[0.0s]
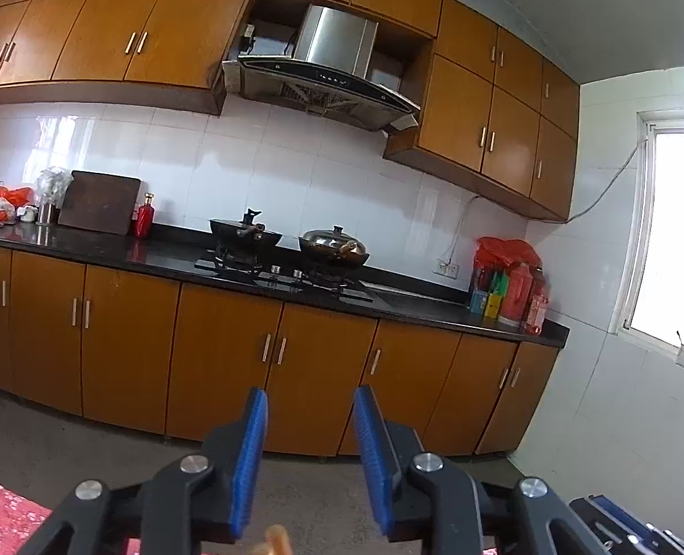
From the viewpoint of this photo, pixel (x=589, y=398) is 146 cm away.
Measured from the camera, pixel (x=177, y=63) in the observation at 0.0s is 119 cm away.
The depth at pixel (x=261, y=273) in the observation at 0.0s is 140 cm.
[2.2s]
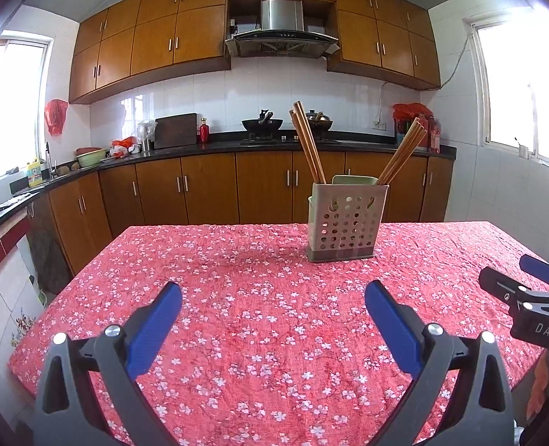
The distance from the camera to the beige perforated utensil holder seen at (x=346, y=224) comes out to 37 cm.
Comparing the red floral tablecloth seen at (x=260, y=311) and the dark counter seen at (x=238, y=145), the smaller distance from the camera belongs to the red floral tablecloth.
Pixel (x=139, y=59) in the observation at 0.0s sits 114 cm from the camera.
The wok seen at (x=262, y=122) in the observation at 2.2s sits 148 cm from the camera.
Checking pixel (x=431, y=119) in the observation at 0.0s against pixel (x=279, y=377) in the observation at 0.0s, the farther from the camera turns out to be pixel (x=431, y=119) in the observation at 0.0s.
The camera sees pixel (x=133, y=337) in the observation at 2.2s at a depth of 6 cm.
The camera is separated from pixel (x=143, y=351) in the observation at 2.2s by 6 cm.
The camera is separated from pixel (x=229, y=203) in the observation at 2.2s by 154 cm.
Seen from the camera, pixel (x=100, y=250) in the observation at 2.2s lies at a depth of 137 cm.
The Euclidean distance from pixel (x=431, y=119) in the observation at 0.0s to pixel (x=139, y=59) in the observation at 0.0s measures 134 cm.
